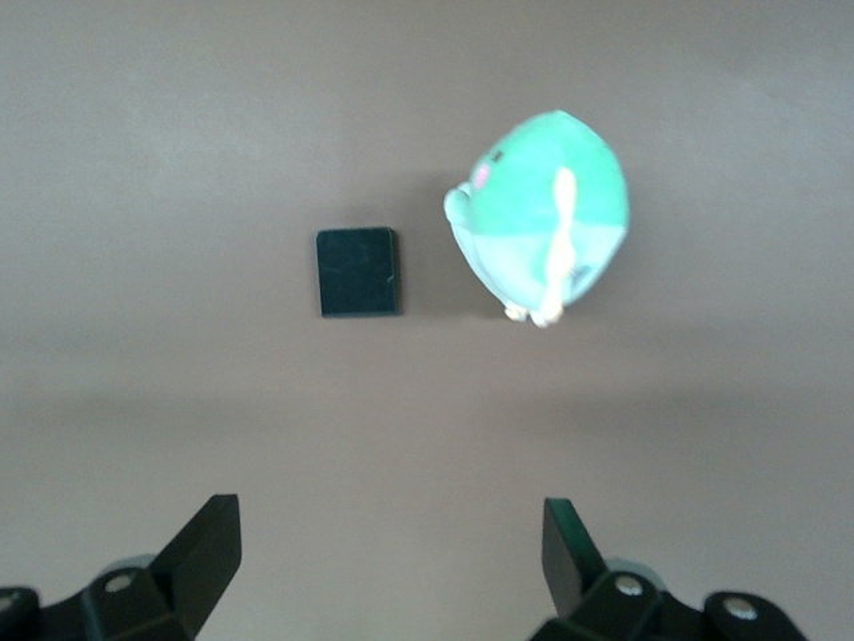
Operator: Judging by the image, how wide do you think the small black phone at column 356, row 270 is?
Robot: 3.0 inches
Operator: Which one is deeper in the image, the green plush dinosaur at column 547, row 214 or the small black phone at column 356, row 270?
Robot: The small black phone
